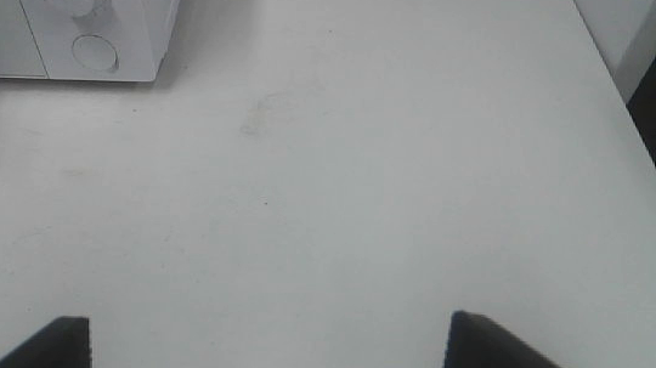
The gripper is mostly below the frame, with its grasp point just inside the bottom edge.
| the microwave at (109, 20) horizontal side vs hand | left |
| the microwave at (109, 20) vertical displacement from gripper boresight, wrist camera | 0.035 metres up |
